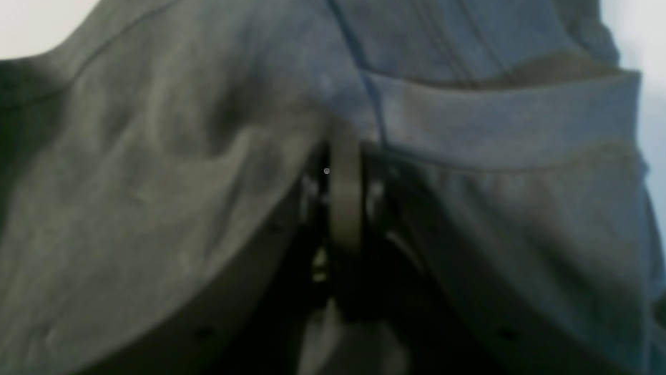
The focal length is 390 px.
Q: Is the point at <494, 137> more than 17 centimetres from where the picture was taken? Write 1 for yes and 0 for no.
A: 0
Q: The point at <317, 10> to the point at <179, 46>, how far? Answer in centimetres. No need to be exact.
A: 5 centimetres
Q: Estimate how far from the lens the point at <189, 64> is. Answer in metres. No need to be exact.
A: 0.14 metres
